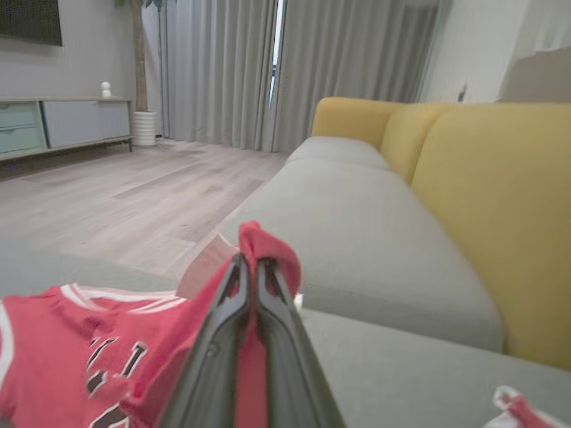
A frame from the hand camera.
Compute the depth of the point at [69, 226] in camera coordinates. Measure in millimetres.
about 1243 millimetres

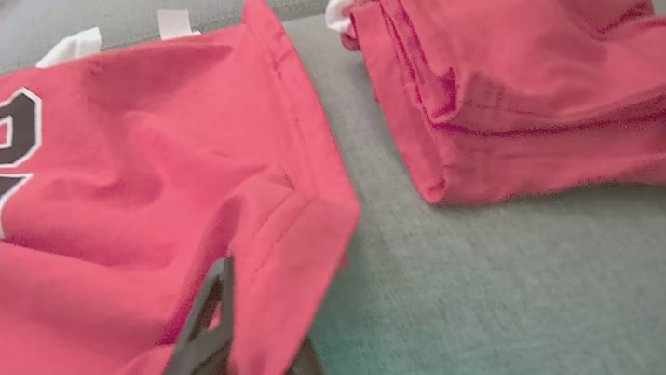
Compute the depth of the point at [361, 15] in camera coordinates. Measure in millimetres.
about 216 millimetres

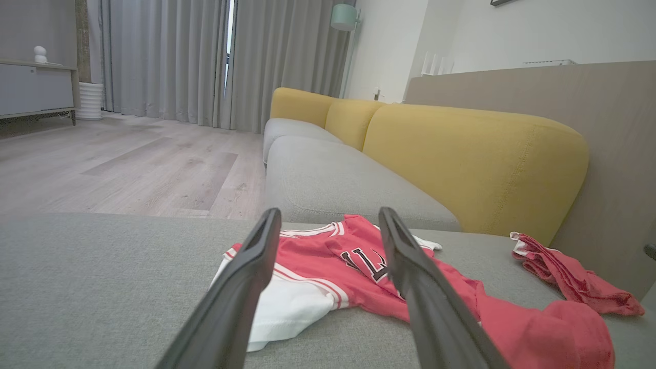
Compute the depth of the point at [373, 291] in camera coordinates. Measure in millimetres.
about 288 millimetres

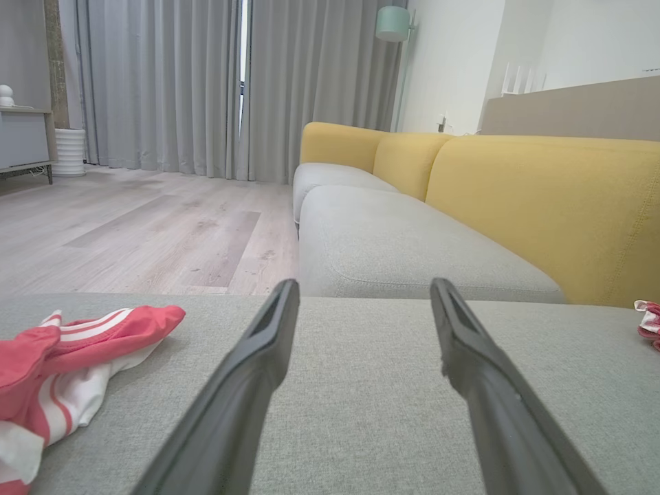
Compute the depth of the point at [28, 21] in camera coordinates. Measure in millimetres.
about 2539 millimetres

